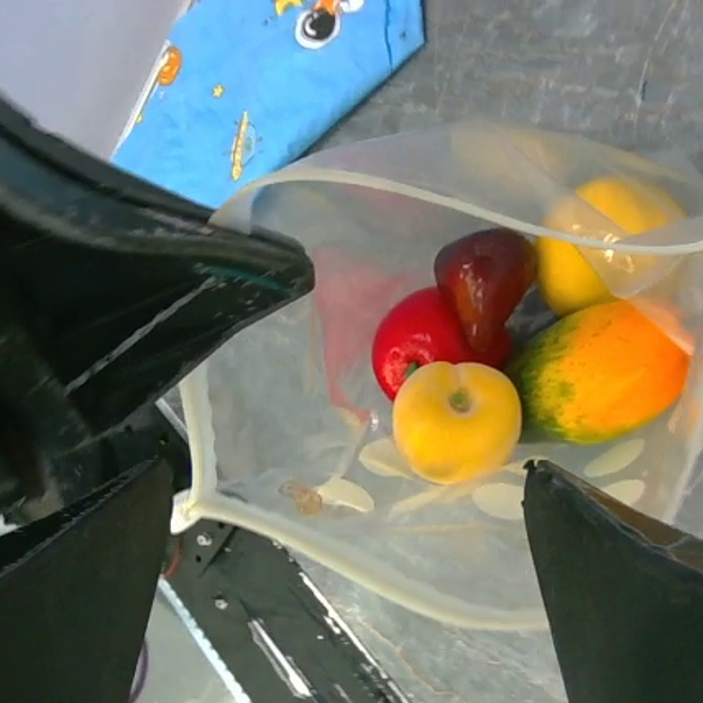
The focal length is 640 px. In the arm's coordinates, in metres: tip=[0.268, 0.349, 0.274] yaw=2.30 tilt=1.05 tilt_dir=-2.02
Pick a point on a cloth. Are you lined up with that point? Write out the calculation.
Cloth: pixel (257, 78)
Where the gripper would land if it went straight down: (554, 446)
Error right in the image ≈ -0.233 m
Error up in the image ≈ 0.271 m
Image right, in the arm's axes = (cos(yaw), sin(yaw)) = (cos(2.30), sin(2.30)) = (-0.666, 0.746)
Image up, in the arm's axes = (-sin(yaw), cos(yaw)) = (-0.746, -0.666)
Move = error right × image right + error up × image up = -0.233 × (-0.666, 0.746) + 0.271 × (-0.746, -0.666) = (-0.047, -0.354) m
New position = tip + move = (0.268, 0.349) + (-0.047, -0.354) = (0.221, -0.005) m
Distance to move = √((-0.047)² + (-0.354)²) = 0.357 m
Lined up (within 0.02 m)? 0.357 ≥ 0.02, so no
